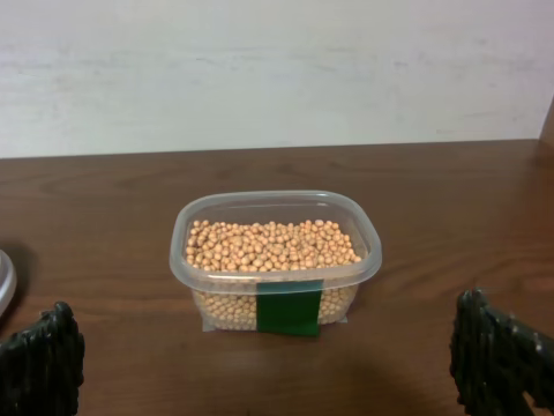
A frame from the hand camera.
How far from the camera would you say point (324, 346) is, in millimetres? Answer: 293 mm.
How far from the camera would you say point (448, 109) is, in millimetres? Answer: 638 mm.
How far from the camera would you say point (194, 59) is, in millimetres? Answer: 540 mm.
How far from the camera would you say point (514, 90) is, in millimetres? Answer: 639 mm.
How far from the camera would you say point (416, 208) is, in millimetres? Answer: 473 mm.
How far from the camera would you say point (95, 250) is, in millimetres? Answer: 383 mm.
